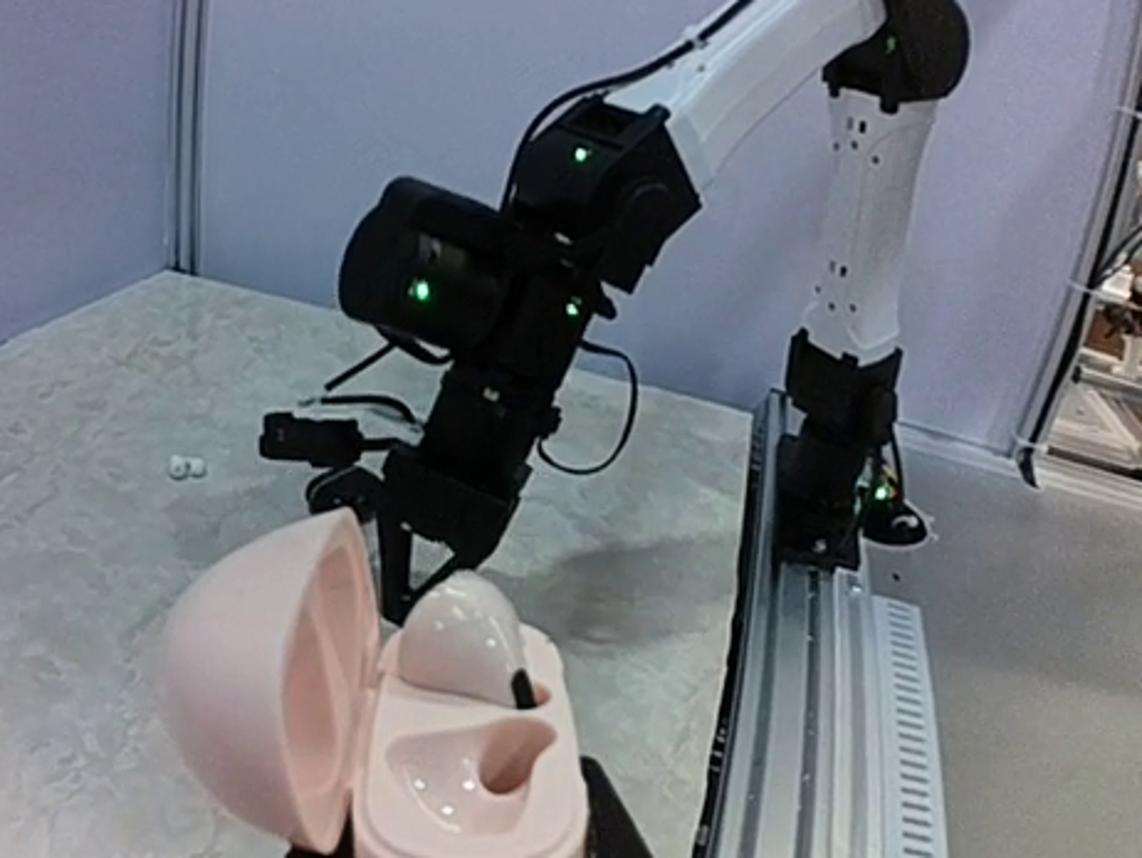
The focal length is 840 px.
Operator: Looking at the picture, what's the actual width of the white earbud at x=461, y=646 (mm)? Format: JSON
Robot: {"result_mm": 12}
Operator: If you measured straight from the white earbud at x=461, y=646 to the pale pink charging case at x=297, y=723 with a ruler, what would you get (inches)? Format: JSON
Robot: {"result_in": 0.9}
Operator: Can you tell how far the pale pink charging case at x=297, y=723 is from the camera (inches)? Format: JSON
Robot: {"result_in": 2.6}
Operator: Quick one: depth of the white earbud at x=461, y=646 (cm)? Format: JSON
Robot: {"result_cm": 8.3}
